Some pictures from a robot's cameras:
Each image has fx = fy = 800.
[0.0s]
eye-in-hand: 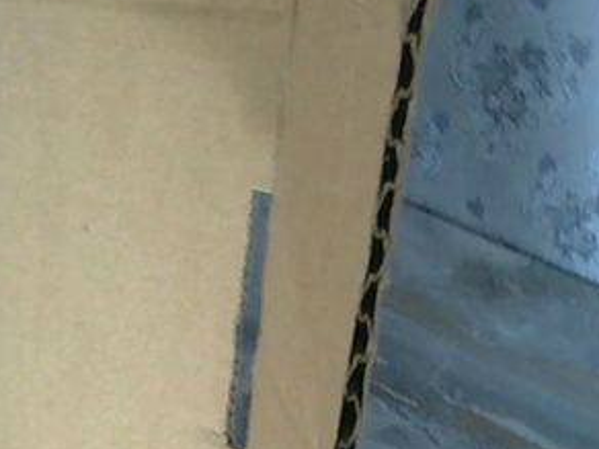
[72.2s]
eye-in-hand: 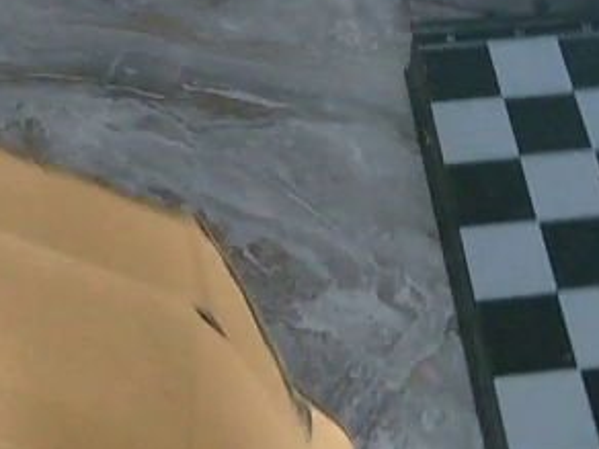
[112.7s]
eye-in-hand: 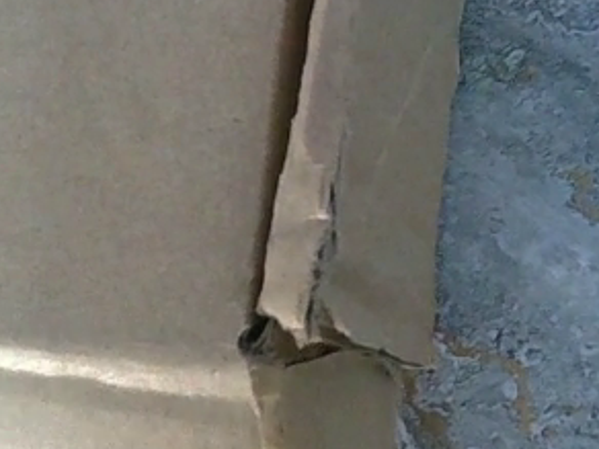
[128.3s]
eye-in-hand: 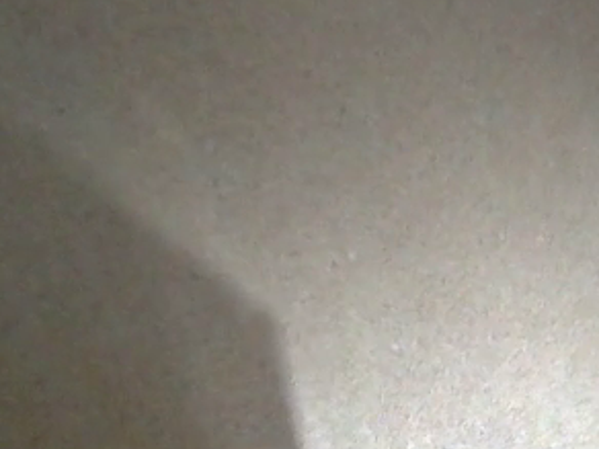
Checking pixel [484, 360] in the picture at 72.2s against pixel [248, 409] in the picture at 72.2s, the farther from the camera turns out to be pixel [484, 360] in the picture at 72.2s.
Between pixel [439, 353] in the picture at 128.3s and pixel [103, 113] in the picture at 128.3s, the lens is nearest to pixel [103, 113] in the picture at 128.3s.
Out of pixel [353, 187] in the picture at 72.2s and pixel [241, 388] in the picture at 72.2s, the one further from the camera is pixel [353, 187] in the picture at 72.2s.
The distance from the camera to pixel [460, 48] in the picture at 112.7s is 14.0 centimetres.
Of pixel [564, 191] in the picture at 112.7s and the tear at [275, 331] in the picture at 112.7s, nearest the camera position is the tear at [275, 331] in the picture at 112.7s.
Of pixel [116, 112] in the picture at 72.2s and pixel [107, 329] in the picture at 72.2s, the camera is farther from pixel [116, 112] in the picture at 72.2s.
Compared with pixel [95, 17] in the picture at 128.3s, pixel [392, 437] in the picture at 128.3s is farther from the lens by 2.5 centimetres.
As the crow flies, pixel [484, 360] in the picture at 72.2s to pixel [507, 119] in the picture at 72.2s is 13.9 centimetres.
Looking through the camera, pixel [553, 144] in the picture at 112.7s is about 13.1 centimetres away.
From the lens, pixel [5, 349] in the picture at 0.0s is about 22.3 centimetres away.
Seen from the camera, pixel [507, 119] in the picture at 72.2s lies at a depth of 43.1 centimetres.
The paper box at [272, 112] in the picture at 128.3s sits 9.3 centimetres from the camera.
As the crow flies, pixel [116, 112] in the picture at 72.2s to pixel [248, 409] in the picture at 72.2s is 31.0 centimetres.
